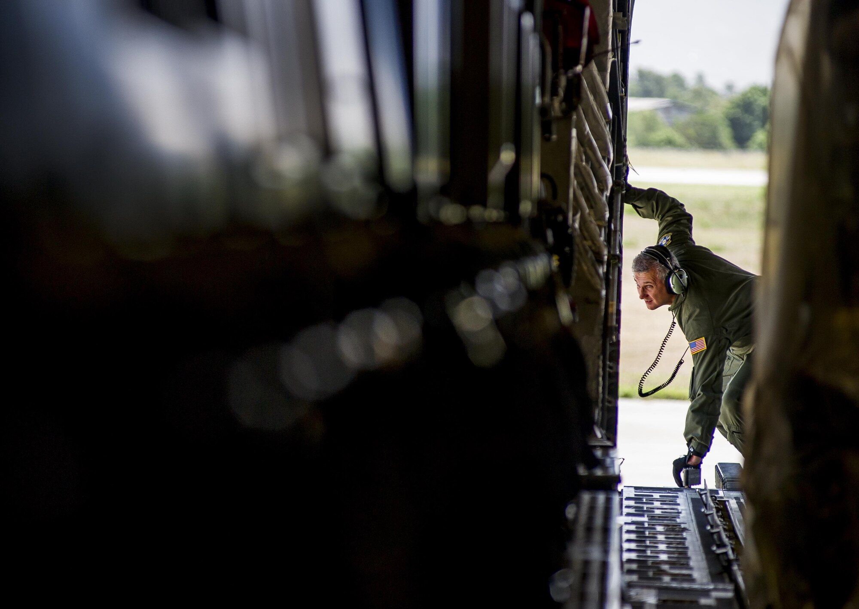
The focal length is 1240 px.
The longest visible dimension of the headset at (672, 288) is 0.55 m.
